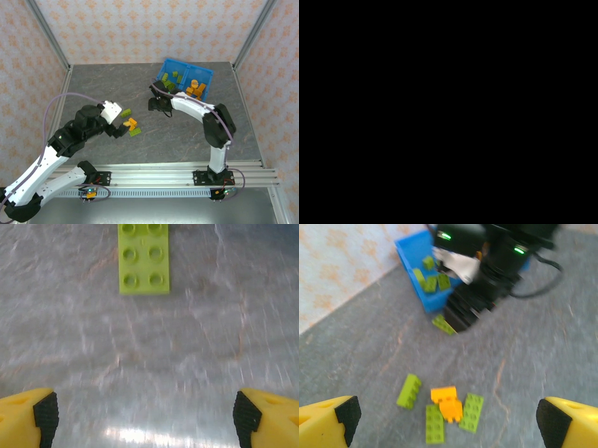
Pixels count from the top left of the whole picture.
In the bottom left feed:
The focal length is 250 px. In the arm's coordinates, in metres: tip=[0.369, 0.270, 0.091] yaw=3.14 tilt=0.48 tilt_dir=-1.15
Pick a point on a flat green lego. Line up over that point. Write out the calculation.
Flat green lego: at (143, 240)
Spot straight below the gripper: (168, 356)
Offset right in the image ≈ -0.014 m
Offset up in the image ≈ 0.074 m
Image right, in the arm's axes = (cos(yaw), sin(yaw)) = (cos(3.14), sin(3.14)) = (-1.000, 0.002)
Image up, in the arm's axes = (-sin(yaw), cos(yaw)) = (-0.002, -1.000)
Move = offset right × image right + offset up × image up = -0.014 × (-1.000, 0.002) + 0.074 × (-0.002, -1.000) = (0.014, -0.074) m
Goal = tip + move = (0.369, 0.270) + (0.014, -0.074) = (0.383, 0.196) m
Distance to move = √(0.014² + (-0.074)²) = 0.075 m
Lined up before moving (within 0.02 m)? 0.075 ≥ 0.02, so no
